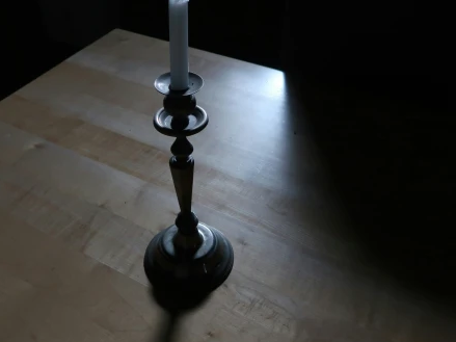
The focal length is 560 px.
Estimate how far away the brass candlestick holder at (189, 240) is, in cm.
70.4
